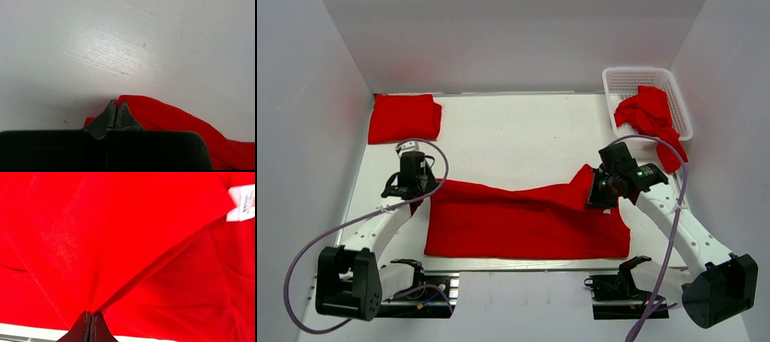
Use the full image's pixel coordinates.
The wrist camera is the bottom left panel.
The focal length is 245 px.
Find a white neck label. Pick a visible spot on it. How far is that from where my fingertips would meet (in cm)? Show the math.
Where the fingertips would meet: pixel (92, 316), depth ≈ 14.9 cm
White neck label: pixel (248, 200), depth ≈ 18.9 cm
Ahead = object depth - fingertip depth = 18.9 - 14.9 = 4.0 cm
Right of the fingertips ≈ 12.0 cm
Down from the fingertips ≈ -8.7 cm
Total distance = √(ahead² + right² + down²) = √(4.0² + 12.0² + (-8.7)²) = 15.4 cm
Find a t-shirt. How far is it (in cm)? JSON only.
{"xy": [90, 229], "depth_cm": 23.4}
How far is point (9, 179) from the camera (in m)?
0.245
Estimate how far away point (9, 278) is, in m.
0.315
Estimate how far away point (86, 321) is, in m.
0.122
